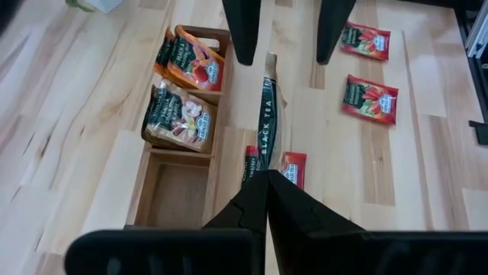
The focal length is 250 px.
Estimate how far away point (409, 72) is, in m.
0.375
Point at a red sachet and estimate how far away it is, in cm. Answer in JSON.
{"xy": [370, 98], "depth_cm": 34.9}
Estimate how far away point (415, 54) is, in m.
0.389
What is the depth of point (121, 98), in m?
0.332
